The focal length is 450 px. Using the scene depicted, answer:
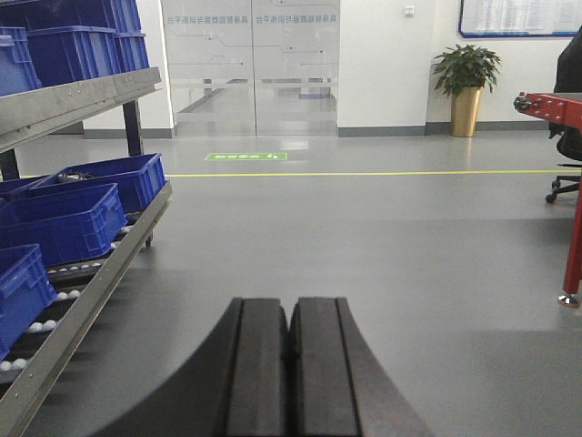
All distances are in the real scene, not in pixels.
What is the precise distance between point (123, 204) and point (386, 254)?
4.075 ft

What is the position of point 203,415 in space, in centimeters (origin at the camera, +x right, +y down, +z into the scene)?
(-1.4, 3.8, 7.8)

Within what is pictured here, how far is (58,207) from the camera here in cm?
171.1

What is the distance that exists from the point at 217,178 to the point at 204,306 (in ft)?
5.86

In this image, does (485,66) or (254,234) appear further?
(485,66)

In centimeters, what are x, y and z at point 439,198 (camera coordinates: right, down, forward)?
(102.3, 0.2, 296.2)

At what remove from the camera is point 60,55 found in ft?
4.15

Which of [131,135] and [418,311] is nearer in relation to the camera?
[418,311]

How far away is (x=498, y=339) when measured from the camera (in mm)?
1590

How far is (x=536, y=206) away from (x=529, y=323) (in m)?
1.36

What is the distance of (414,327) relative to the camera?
1.66m

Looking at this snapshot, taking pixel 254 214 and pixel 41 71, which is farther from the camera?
pixel 254 214

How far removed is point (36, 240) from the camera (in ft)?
4.72

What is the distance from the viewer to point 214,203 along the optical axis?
2955 millimetres

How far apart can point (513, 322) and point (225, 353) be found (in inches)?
73.12

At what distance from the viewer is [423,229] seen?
2.49 meters

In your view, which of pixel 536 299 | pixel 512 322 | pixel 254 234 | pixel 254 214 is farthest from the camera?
pixel 254 214

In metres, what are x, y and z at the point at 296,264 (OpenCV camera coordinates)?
(0.060, 0.313, 2.131)

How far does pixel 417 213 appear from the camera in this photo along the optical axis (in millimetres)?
2733

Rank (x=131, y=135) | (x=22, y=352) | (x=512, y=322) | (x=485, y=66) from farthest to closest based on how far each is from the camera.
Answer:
1. (x=485, y=66)
2. (x=131, y=135)
3. (x=512, y=322)
4. (x=22, y=352)

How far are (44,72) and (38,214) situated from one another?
0.65m

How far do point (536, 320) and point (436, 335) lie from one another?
16.04 inches

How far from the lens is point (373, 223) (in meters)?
2.59
